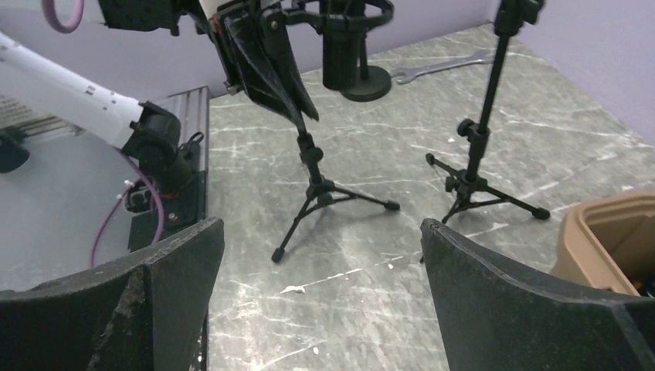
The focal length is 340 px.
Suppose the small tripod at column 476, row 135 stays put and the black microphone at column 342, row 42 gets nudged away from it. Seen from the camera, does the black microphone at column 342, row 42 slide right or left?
left
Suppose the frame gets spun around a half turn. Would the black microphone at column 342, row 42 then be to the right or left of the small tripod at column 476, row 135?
right
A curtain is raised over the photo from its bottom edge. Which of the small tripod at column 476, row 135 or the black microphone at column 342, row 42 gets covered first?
the small tripod
